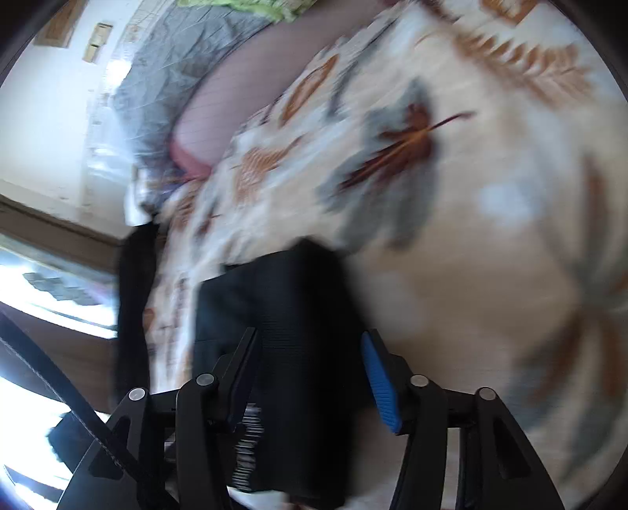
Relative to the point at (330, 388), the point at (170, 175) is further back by 52.0 centimetres.
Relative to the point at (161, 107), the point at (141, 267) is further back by 25.0 centimetres.
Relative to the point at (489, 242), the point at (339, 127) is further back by 12.2 centimetres.
